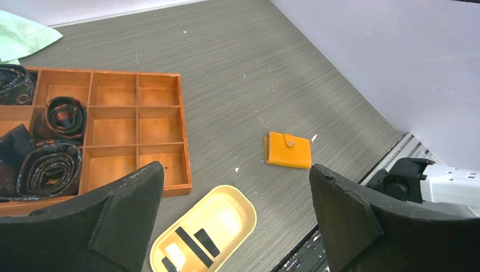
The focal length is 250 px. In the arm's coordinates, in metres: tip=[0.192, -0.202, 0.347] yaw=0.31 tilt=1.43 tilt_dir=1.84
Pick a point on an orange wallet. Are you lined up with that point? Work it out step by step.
Orange wallet: pixel (287, 147)
Spot straight below the gripper: (183, 245)
Gap right in the image: about 0.209 m
Gap up in the image: about 0.214 m
Image right, in the arm's axes = (cos(yaw), sin(yaw)) = (cos(0.31), sin(0.31)) = (0.952, 0.305)
Image up, in the arm's axes = (-sin(yaw), cos(yaw)) = (-0.305, 0.952)
Move = gap right * image right + gap up * image up = 0.209 * (0.952, 0.305) + 0.214 * (-0.305, 0.952) = (0.134, 0.267) m
New position = tip + move = (0.192, -0.202) + (0.134, 0.267) = (0.326, 0.065) m
Length of the move = sqrt(0.134^2 + 0.267^2) = 0.299 m
Lined up (within 0.02 m)? 0.299 >= 0.02, so no
